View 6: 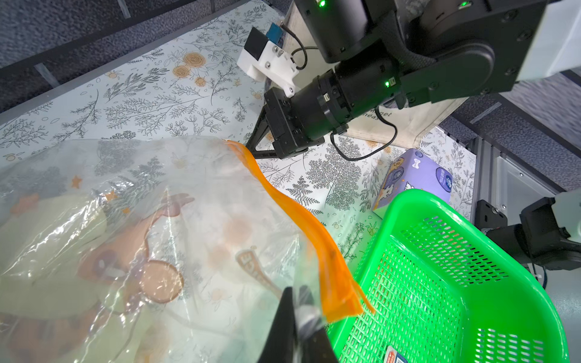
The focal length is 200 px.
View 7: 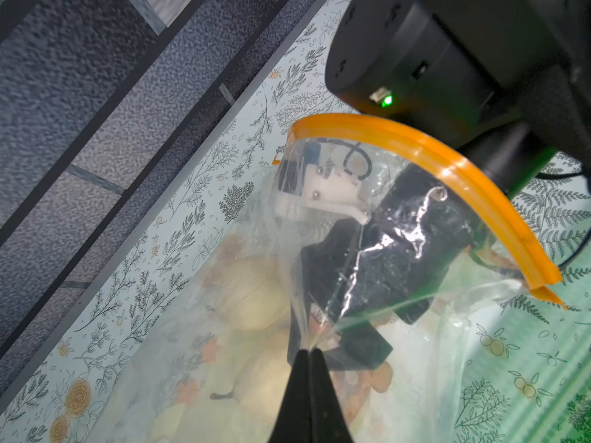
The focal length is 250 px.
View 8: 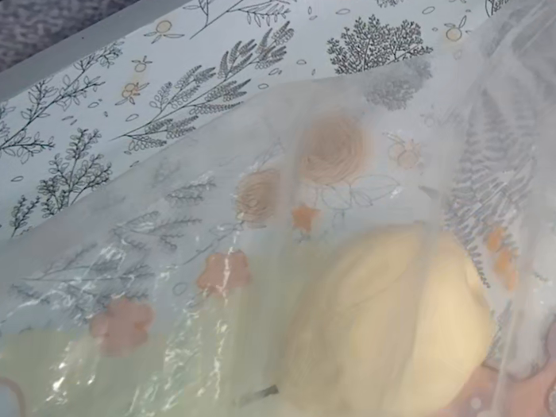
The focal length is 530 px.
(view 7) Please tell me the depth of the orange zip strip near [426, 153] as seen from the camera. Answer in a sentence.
The orange zip strip near [426, 153] sits about 8.5cm away.
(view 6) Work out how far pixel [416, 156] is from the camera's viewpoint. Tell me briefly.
About 37.6cm from the camera.
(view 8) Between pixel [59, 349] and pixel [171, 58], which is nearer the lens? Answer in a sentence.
That would be pixel [59, 349].
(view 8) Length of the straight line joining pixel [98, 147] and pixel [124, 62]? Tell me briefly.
approx 5.1cm
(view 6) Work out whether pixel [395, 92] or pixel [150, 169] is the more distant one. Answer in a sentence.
Pixel [150, 169] is the farther one.
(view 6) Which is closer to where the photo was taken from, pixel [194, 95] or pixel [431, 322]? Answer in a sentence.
That would be pixel [431, 322].
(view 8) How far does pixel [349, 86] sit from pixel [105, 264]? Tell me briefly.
Estimated: 15.0cm.
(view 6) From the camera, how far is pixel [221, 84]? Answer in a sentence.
Its depth is about 39.8cm.
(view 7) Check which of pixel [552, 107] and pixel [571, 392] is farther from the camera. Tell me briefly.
Farther: pixel [571, 392]
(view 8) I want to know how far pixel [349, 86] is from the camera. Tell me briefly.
Looks like 31.0cm.
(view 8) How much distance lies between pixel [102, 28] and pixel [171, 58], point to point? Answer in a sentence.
I get 6.0cm.
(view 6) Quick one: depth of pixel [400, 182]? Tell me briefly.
About 35.0cm.
